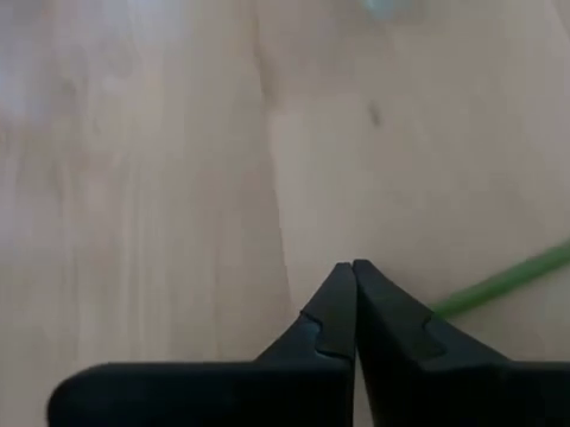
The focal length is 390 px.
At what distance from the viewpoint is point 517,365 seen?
0.034m

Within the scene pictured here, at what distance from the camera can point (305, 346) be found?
0.202 ft

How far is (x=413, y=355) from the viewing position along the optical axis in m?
0.059

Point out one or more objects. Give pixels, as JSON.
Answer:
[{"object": "green stem", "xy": [458, 300]}]

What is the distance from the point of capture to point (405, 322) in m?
0.070

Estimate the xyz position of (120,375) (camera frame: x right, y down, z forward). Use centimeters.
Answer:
(-1.5, 1.4, 3.5)

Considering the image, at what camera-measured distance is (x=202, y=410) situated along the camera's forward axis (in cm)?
3.6

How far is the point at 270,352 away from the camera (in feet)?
0.199

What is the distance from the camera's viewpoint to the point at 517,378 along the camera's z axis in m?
0.033

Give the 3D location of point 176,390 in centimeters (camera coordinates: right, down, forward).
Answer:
(-1.0, 1.6, 3.5)

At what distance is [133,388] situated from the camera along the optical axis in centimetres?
3.5

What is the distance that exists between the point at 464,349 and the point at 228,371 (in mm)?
43
